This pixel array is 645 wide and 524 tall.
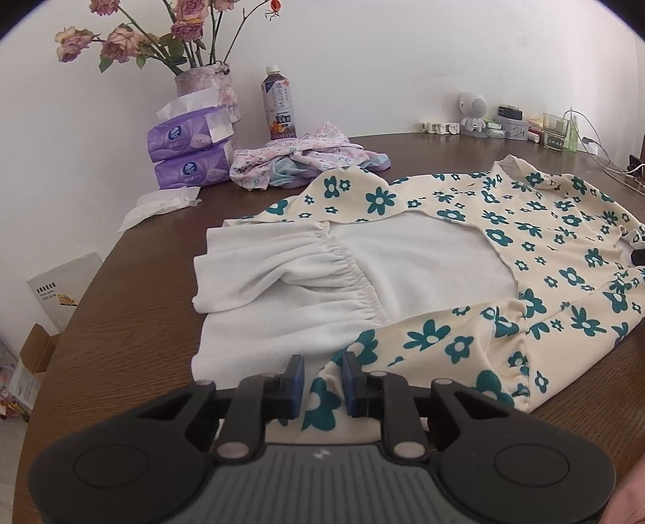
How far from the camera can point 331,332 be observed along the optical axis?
0.179 metres

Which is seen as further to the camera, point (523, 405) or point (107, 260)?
point (107, 260)

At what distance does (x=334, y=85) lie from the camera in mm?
614

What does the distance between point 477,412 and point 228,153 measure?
0.542 meters

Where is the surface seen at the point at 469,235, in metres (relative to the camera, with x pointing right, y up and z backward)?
(0.144, 0.055, -0.264)

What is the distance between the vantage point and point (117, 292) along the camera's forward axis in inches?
10.81

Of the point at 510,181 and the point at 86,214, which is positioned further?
the point at 86,214

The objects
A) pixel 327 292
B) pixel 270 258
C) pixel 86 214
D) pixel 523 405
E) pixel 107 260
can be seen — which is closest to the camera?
pixel 523 405

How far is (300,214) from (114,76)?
697mm

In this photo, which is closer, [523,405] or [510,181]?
[523,405]

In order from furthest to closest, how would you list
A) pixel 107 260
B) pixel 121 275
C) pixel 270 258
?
pixel 107 260 → pixel 121 275 → pixel 270 258

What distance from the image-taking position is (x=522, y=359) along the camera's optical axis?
14.9cm

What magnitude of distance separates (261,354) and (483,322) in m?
0.131

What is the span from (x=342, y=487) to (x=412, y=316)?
15.3 centimetres

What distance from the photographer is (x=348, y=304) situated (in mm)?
197

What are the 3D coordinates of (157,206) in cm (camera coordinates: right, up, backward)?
(-28.0, 14.4, -43.8)

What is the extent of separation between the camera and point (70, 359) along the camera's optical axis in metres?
0.202

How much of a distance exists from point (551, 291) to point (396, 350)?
152mm

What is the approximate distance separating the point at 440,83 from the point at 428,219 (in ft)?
2.119

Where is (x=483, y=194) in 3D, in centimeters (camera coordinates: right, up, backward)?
(20.4, 12.3, -32.7)

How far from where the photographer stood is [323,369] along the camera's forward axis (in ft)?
0.520

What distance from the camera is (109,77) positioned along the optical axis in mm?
461

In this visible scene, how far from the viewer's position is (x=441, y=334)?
0.162 meters
